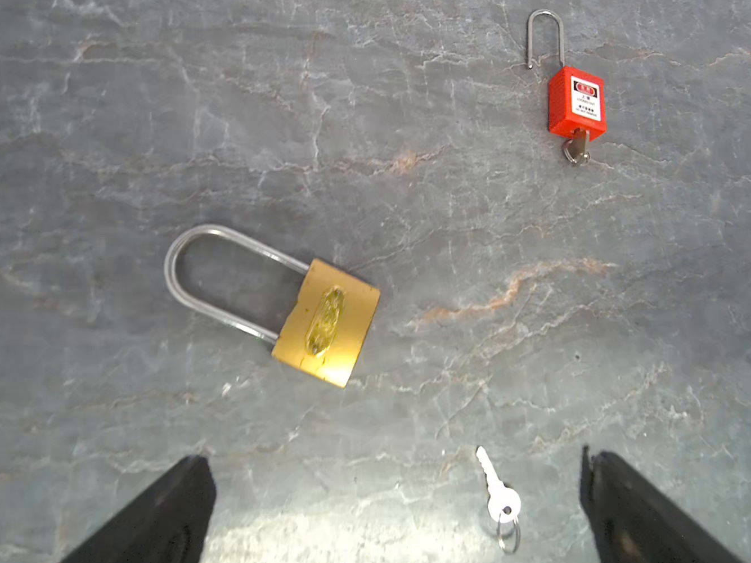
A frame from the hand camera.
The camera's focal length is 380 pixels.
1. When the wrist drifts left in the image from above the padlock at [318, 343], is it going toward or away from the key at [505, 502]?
away from
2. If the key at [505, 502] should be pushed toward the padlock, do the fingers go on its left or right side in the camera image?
right
